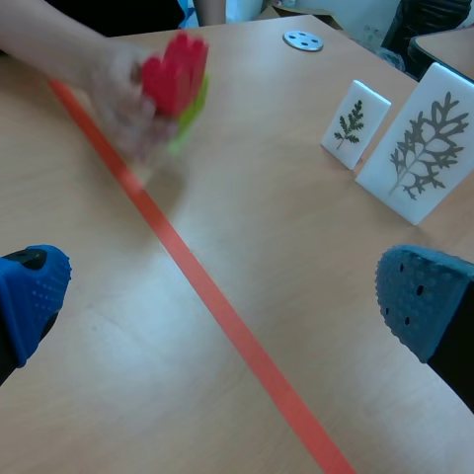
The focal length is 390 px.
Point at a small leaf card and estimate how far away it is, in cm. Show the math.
Pixel: (355, 124)
Edge pixels: (335, 156), (373, 90)
Span in the image = sqrt((373 - 335)^2 + (156 - 90)^2) = 76 px
True span ≈ 9.0 cm
Distance from the camera = focal length * true span / span in the image = 390 * 9.0 / 76 = 46.2 cm
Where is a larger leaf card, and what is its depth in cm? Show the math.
Pixel: (430, 145)
Edge pixels: (395, 118), (473, 170)
Span in the image = sqrt((473 - 395)^2 + (170 - 118)^2) = 94 px
True span ≈ 9.1 cm
Distance from the camera = focal length * true span / span in the image = 390 * 9.1 / 94 = 37.8 cm
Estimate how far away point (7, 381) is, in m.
0.269
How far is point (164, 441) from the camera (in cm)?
26.2
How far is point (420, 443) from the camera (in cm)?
28.5
